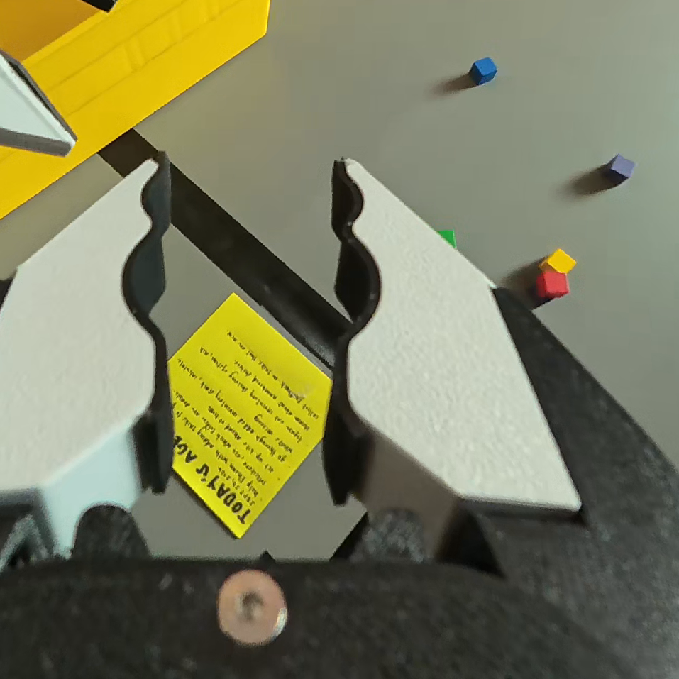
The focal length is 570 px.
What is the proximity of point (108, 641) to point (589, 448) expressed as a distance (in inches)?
2.21

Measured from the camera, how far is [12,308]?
81mm

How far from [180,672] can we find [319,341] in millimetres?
237

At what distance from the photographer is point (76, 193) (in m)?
0.284

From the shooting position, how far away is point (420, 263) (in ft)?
0.327

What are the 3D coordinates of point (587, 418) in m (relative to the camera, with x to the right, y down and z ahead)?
(0.030, 0.008, 0.080)

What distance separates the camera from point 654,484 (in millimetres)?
75

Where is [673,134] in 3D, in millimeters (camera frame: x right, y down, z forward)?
(180, -116, 326)

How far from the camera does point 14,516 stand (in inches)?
2.45

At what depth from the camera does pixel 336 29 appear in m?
0.317

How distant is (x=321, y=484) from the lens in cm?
27.7

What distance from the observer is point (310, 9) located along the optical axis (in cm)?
31.7

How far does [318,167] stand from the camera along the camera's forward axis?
30.1 centimetres

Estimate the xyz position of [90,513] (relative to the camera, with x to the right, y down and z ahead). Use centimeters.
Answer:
(-2.7, 1.7, 6.2)
